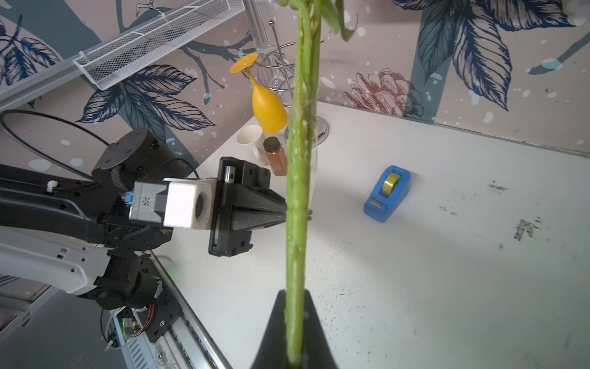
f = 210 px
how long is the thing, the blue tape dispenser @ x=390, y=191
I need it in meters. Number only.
0.123
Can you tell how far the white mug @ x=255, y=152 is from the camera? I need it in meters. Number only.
0.574
